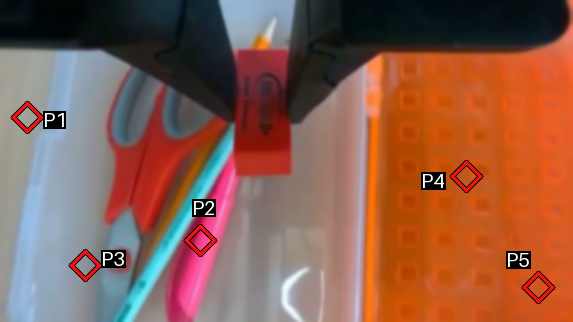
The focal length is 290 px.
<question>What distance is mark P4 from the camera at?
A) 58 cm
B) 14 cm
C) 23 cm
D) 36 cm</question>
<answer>B)</answer>
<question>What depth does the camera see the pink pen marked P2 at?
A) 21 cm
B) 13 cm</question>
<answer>B)</answer>
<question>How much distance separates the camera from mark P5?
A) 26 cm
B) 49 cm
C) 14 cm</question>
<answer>C)</answer>
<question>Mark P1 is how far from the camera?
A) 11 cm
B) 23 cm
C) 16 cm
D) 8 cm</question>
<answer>C)</answer>
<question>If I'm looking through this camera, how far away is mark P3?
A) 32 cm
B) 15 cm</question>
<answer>B)</answer>
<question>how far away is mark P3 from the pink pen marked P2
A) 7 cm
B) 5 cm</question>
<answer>A)</answer>
